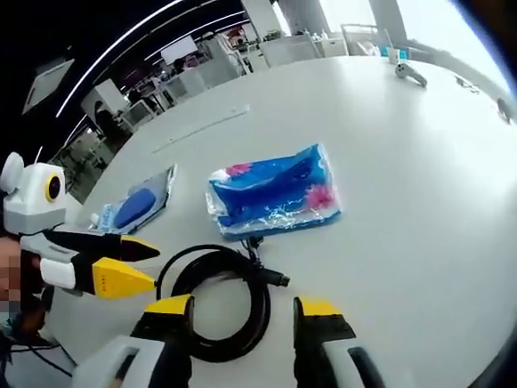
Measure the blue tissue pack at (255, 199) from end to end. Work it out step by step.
Real span: about 13.9 cm
Edge pixels: (209, 212), (333, 180)
Span in pixels = sqrt((333 - 209)^2 + (212 - 180)^2) = 128 px
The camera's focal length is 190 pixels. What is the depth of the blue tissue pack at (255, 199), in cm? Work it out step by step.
Distance from the camera = focal length * real span / span in pixels = 190 * 13.9 / 128 = 20.6 cm
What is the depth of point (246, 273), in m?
0.160
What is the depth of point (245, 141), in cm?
31.5
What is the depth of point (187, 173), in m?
0.325
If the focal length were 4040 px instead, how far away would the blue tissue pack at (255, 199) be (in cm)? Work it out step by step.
Distance from the camera = focal length * real span / span in pixels = 4040 * 13.9 / 128 = 438.7 cm
